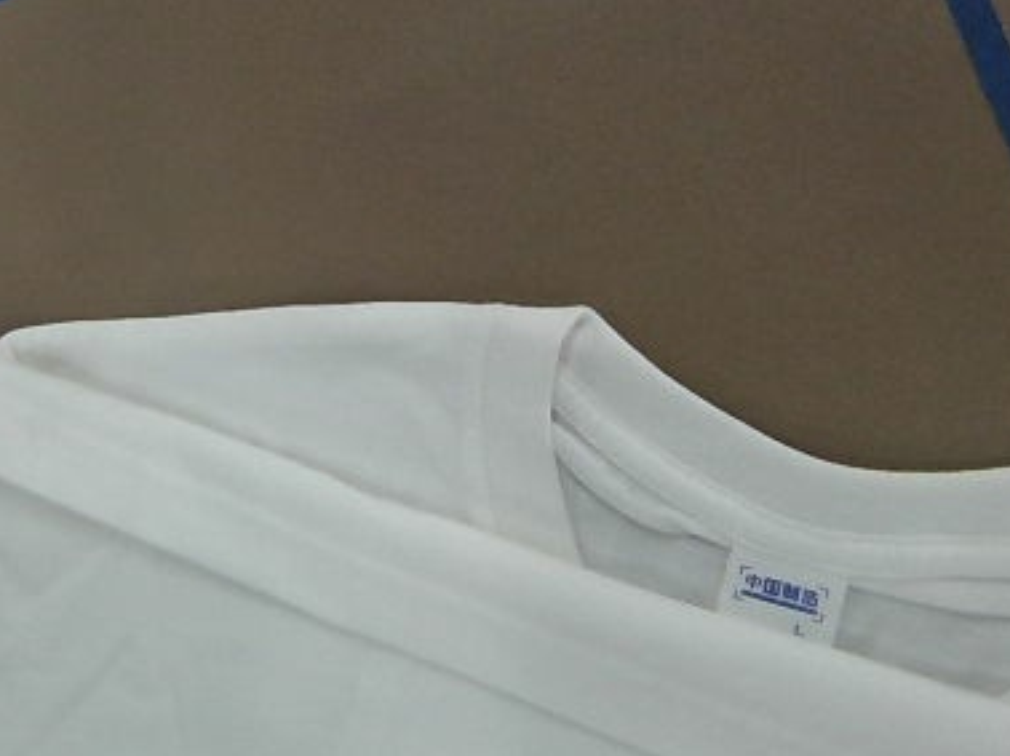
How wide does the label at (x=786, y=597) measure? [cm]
1.8
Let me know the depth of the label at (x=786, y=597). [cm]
32.2
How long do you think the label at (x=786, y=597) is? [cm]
3.0
